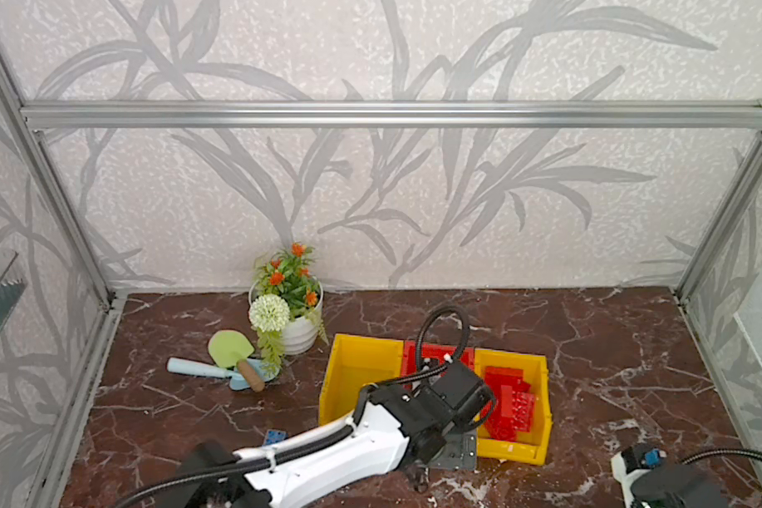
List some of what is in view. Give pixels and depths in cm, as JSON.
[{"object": "potted plant orange flowers", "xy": [286, 305], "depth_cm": 101.1}, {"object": "green toy shovel", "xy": [227, 349], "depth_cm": 113.6}]
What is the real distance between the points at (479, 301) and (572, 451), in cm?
35.9
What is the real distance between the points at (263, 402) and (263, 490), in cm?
57.4
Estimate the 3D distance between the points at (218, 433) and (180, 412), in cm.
8.2
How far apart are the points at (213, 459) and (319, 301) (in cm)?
58.3
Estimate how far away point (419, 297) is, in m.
1.227
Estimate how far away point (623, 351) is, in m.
1.142
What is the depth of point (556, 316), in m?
1.197
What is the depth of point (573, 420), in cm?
104.2
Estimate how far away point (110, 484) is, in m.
0.967
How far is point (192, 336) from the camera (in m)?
1.162
